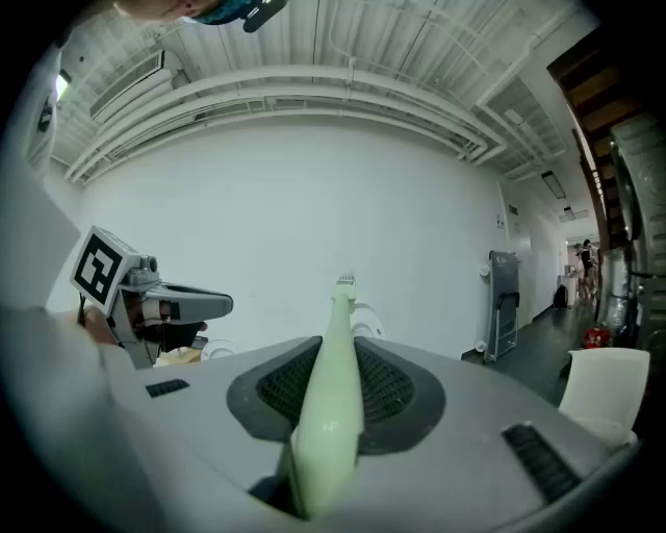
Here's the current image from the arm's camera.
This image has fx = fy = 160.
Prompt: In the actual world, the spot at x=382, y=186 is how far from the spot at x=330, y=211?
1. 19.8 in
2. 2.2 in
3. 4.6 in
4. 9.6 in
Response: 1

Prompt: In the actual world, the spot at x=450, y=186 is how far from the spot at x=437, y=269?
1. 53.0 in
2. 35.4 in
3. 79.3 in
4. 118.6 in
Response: 2

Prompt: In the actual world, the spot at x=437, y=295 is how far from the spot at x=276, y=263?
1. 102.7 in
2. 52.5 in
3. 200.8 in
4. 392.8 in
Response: 2

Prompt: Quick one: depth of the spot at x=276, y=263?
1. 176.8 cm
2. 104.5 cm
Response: 2

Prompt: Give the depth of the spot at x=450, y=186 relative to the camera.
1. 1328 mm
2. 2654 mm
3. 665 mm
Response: 1

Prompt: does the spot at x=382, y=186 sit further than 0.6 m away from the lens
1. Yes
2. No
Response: 1

